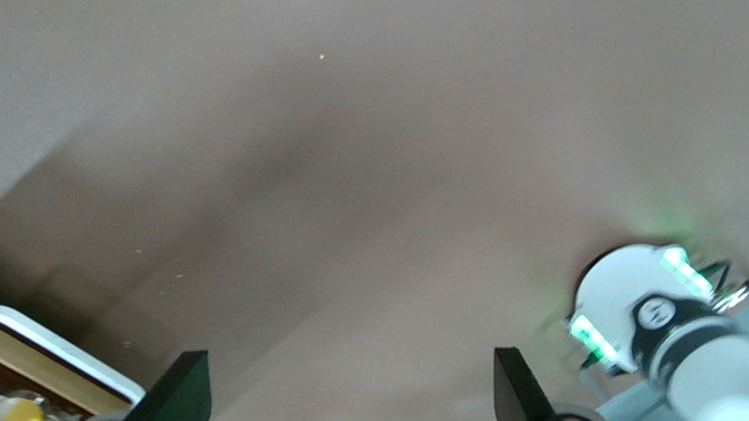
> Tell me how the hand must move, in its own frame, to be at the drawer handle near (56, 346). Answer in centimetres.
left: 28.1 cm, down: 12.0 cm, forward: 25.7 cm
